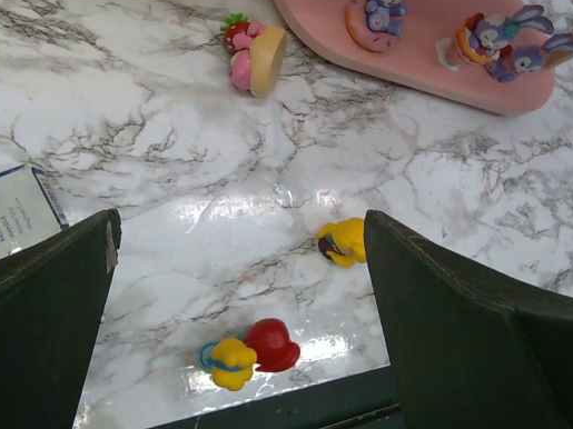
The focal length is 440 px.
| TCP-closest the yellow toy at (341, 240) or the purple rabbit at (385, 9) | The yellow toy. |
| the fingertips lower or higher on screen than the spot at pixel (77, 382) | Higher. |
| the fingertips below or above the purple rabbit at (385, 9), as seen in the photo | Below. |
